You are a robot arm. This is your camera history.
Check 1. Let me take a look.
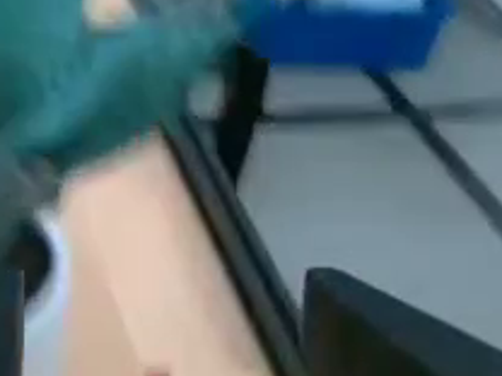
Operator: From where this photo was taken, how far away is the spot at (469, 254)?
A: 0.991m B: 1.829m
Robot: B: 1.829m
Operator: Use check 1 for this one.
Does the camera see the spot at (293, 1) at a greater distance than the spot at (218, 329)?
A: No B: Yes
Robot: B: Yes
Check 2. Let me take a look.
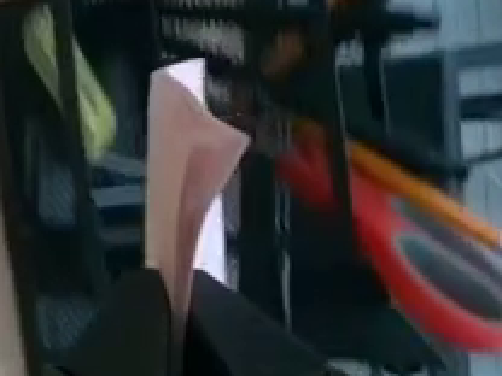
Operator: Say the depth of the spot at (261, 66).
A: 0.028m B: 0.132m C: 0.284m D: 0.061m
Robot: C: 0.284m
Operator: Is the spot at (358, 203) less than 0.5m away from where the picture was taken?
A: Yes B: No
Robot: A: Yes
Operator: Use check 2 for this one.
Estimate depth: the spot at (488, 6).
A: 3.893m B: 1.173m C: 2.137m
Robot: A: 3.893m
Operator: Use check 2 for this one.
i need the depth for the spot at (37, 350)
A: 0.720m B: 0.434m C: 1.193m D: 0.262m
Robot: D: 0.262m
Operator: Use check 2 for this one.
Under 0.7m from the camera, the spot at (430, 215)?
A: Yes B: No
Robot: A: Yes
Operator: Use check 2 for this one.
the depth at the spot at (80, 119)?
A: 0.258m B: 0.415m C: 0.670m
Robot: A: 0.258m
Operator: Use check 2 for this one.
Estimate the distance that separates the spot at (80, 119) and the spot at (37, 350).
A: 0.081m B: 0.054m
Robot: A: 0.081m
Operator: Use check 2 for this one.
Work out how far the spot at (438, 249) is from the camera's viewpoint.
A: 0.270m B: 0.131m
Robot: A: 0.270m
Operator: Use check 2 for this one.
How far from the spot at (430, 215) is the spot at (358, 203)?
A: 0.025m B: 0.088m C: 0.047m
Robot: A: 0.025m
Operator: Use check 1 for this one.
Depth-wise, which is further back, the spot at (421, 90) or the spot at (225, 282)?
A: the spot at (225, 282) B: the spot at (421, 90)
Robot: B: the spot at (421, 90)
